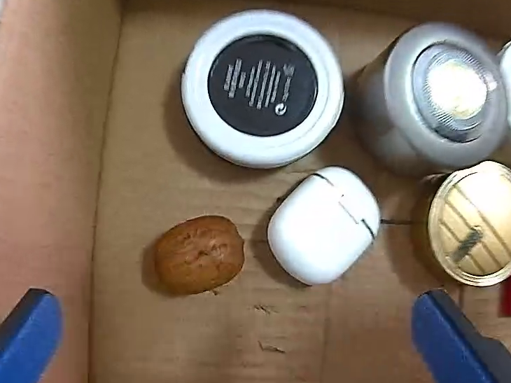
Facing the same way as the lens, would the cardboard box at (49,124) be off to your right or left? left
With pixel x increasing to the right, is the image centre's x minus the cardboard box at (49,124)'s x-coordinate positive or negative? positive
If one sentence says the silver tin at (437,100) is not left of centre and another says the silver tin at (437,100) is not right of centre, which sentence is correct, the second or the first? the first
